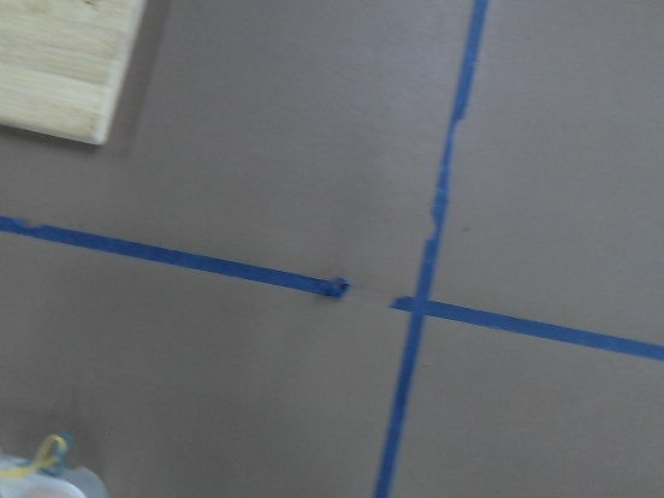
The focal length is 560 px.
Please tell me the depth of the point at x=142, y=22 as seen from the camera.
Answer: 37.5 centimeters
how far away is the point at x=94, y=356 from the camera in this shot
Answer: 36.9 centimeters
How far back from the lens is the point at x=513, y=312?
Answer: 39.5 centimeters
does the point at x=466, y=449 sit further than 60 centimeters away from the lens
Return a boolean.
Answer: false
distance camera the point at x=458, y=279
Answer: 39.2 centimeters
